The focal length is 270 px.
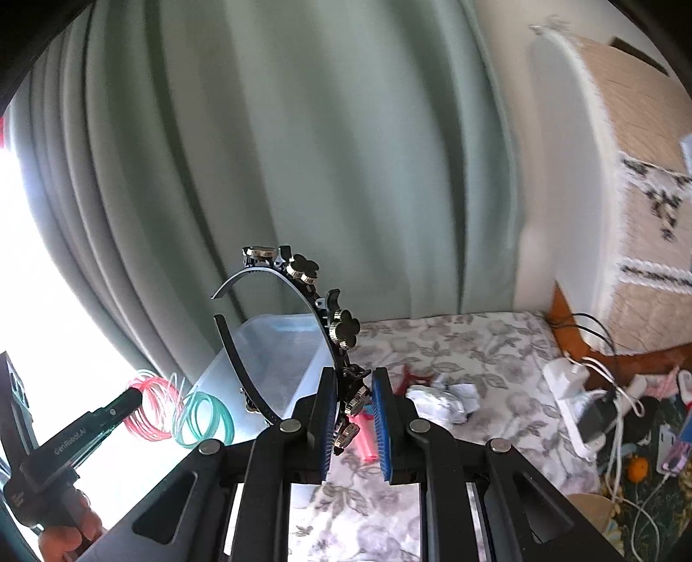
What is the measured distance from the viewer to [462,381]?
429mm

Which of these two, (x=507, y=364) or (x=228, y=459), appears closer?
(x=228, y=459)

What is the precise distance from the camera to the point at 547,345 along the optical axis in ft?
1.372

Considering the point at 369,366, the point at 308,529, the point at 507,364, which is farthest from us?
the point at 369,366

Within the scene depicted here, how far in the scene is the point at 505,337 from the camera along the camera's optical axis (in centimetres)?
47.5

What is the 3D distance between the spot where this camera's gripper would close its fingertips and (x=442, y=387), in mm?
294

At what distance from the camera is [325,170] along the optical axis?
1.357ft

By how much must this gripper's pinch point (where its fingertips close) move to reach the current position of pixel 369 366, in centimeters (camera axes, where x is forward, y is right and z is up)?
(39.8, 3.6, -9.1)

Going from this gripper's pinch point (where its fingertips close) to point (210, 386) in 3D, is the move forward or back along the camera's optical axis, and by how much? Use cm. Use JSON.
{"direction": "forward", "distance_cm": 26.1}

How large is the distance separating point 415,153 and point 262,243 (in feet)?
1.117

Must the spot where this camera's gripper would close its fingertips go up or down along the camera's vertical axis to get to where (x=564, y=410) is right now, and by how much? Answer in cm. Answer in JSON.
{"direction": "down", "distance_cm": 13.1}

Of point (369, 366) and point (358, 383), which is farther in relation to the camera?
point (369, 366)

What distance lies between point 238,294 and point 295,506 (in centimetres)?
45.4

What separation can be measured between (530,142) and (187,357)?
693mm

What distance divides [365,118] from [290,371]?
19.90 inches

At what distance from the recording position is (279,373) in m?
0.549

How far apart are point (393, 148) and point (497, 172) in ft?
0.569

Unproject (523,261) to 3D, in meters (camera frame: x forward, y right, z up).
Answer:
(0.460, 0.356, 0.086)

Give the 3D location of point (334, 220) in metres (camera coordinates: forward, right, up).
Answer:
(0.470, -0.031, 0.153)

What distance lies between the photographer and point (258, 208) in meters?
0.470

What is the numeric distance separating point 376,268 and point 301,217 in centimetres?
17.8

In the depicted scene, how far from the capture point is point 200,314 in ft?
1.532

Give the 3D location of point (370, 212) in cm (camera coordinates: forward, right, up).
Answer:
(45.9, 3.5, 16.3)

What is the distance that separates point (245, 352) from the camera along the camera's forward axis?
47.4cm

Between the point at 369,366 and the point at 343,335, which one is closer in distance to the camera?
the point at 343,335

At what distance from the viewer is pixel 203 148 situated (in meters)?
0.386

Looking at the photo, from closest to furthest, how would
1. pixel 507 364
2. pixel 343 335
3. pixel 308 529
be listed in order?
1. pixel 343 335
2. pixel 308 529
3. pixel 507 364
